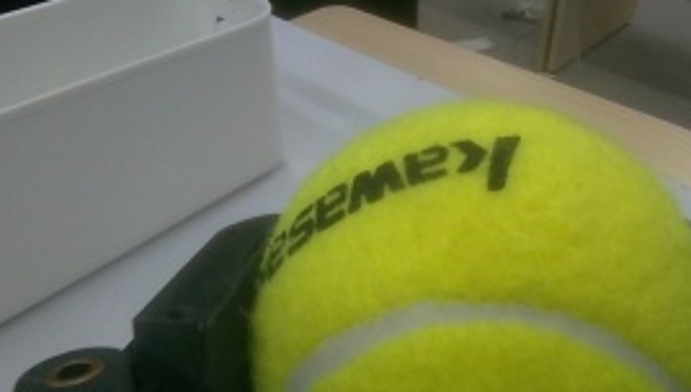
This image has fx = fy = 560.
- Depth of pixel <679, 19> from the viewer in m?
- Approximately 1.948 m.
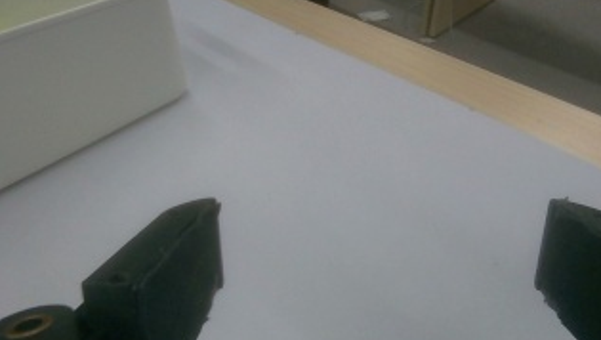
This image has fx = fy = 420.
- Depth of pixel <518, 48> from the viewer in m?
- Approximately 1.631 m.
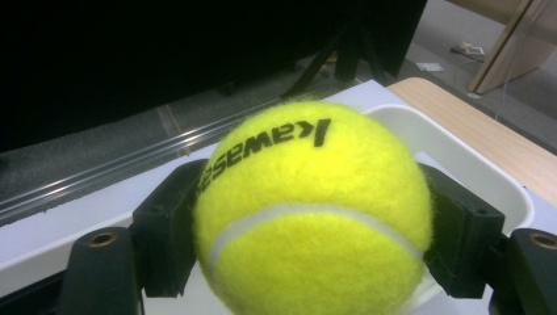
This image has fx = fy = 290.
- Depth of pixel <50, 198> from the viewer in m?
- Approximately 0.979 m.
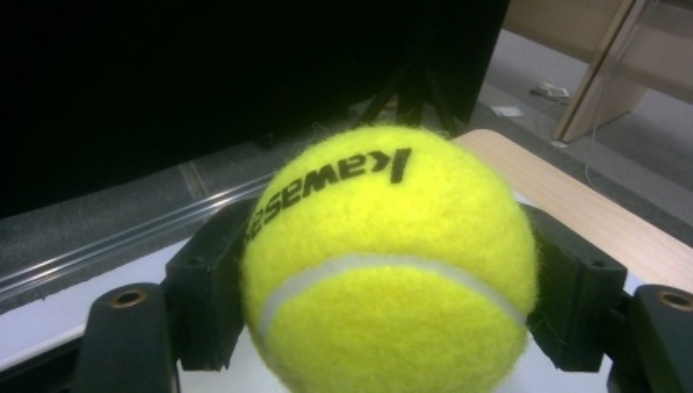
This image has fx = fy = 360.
- Depth of pixel <661, 216> from the viewer in m?
- Approximately 1.225 m.
